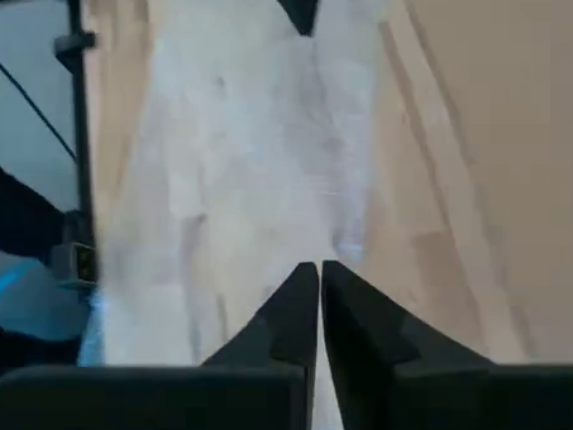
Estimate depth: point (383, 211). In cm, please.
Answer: Approximately 46.9 cm.
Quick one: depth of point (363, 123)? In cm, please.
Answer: Approximately 50.6 cm.
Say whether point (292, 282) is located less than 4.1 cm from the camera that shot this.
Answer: No.
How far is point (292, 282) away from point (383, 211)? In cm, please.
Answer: Approximately 39.8 cm.
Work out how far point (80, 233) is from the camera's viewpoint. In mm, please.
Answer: Approximately 456 mm.
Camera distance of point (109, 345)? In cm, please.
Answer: Approximately 43.2 cm.
